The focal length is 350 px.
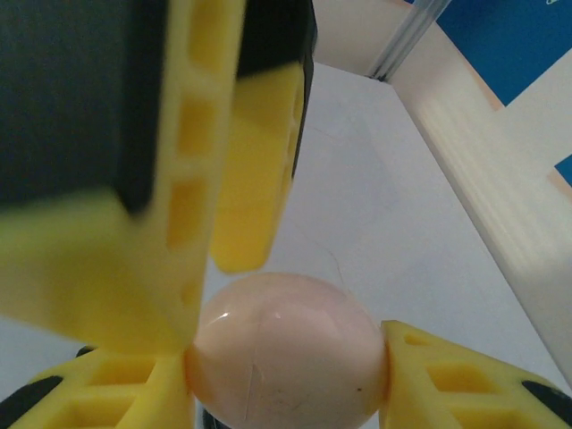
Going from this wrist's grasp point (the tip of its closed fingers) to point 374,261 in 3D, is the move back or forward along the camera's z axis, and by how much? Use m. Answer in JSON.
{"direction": "forward", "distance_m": 0.322}

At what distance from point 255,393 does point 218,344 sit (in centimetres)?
1.3

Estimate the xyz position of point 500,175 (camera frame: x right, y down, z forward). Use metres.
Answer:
(0.344, -0.062, 0.553)

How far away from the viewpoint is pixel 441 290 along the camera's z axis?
43.7cm

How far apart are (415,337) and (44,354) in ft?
0.83

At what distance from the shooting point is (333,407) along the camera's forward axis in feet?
0.24

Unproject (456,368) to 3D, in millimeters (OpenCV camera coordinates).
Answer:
(34, 31, 70)

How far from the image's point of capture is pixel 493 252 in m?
0.55

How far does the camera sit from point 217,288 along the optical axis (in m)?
0.31

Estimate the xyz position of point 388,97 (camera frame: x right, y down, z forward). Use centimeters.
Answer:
(20.7, -23.2, 69.5)

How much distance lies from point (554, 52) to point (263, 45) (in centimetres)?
60.0

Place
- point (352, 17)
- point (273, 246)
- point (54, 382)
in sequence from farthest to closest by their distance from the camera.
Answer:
point (352, 17), point (273, 246), point (54, 382)

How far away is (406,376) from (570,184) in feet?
1.80

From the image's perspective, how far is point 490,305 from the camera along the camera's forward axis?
0.46 meters

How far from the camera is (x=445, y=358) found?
7.0 centimetres

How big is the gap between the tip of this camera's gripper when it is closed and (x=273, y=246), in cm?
27.4

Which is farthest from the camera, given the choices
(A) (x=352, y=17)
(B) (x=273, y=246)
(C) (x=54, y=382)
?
(A) (x=352, y=17)

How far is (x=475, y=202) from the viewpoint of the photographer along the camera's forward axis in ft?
1.93

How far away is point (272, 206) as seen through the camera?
0.339 feet

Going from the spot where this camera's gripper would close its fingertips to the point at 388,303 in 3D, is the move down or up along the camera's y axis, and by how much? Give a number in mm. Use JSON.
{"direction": "down", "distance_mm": 65}

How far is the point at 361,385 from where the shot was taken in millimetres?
74

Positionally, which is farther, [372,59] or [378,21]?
[372,59]

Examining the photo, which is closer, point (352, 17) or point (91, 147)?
point (91, 147)

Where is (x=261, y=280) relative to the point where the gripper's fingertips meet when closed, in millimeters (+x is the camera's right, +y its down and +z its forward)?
(-7, -19, -14)

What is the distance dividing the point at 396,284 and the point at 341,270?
0.244 ft

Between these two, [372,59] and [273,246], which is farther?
[372,59]
